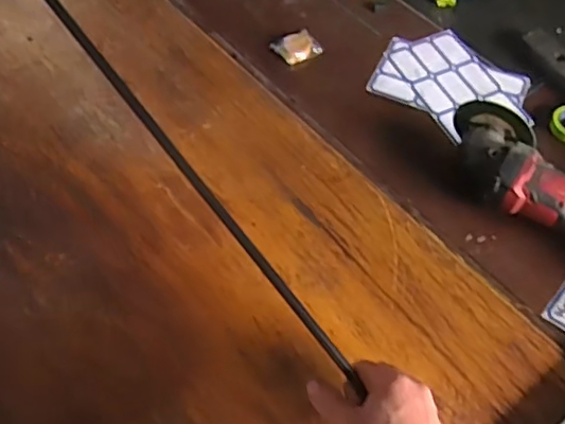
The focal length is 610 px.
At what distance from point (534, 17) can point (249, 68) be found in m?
0.472

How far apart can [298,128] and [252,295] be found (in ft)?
0.829

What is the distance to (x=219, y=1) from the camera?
0.999m

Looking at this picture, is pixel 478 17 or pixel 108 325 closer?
pixel 108 325

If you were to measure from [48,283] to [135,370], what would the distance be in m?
0.161

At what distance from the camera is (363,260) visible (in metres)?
0.730

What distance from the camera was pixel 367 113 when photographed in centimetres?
84.2

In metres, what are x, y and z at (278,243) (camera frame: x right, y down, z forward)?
(-0.005, 0.038, 0.748)

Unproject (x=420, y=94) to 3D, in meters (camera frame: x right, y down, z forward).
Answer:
(0.198, -0.168, 0.870)

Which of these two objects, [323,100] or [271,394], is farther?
[323,100]

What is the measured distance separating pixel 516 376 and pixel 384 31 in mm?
560

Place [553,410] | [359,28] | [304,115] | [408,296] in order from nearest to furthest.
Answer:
[553,410] < [408,296] < [304,115] < [359,28]

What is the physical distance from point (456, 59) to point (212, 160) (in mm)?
401

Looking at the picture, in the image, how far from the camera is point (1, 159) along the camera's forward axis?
0.834 meters

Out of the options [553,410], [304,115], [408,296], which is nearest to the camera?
[553,410]

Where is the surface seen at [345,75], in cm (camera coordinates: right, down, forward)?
(9.2, -20.0, 89.2)

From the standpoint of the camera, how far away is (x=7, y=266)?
2.450 ft

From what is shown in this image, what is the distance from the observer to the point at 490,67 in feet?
2.970

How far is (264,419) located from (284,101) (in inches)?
17.32

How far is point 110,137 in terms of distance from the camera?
2.788 ft

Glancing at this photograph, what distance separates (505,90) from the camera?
87.8 cm

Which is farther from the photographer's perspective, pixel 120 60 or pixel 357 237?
pixel 120 60

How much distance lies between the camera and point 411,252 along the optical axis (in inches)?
28.77
